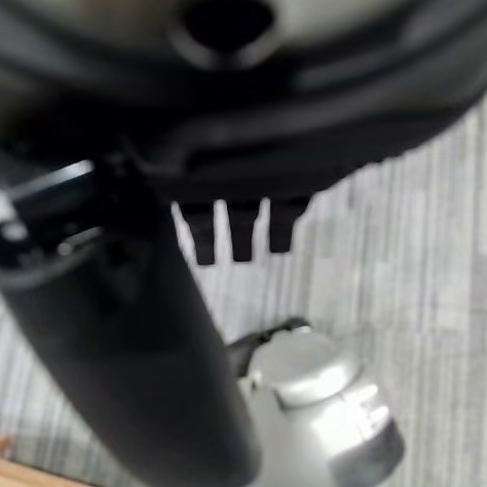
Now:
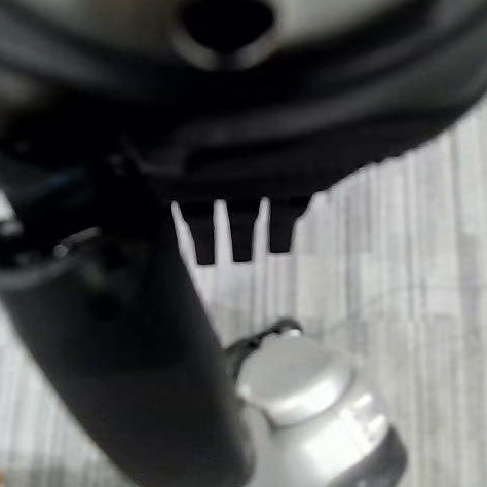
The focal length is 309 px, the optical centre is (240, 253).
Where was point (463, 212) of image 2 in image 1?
[481, 231]
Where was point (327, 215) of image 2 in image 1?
[346, 221]
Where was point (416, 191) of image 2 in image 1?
[437, 207]
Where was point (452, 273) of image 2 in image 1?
[464, 291]
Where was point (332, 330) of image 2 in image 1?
[340, 334]
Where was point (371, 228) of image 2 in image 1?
[389, 238]
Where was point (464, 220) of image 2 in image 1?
[482, 239]
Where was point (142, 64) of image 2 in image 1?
on the gripper
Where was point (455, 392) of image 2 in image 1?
[455, 407]
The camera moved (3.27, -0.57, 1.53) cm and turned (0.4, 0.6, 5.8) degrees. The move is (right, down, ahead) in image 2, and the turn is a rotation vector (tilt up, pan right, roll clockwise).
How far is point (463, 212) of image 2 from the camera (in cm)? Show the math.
Same point in image 1: (481, 231)
Lens distortion: small
Without the rotation = (481, 231) rotated by (-0.4, -0.6, -5.8) degrees = (472, 209)
Disparity in x = 472 - 463 = 9 px, too small to triangulate
Estimated depth: about 66.0 cm
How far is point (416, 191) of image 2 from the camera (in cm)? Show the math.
Same point in image 1: (437, 207)
Lens distortion: small
Without the rotation = (437, 207) rotated by (-0.4, -0.6, -5.8) degrees = (427, 190)
Disparity in x = 427 - 416 = 11 px
Pixels from centre = 427 - 240 = 187 px
Depth = (focal length * move right - pixels from centre * move ahead) / disparity = (309 * 3.27 - 187 * 1.53) / 11 = (1010.43 - 286.11) / 11 = 724.32 / 11 = 65.8 cm
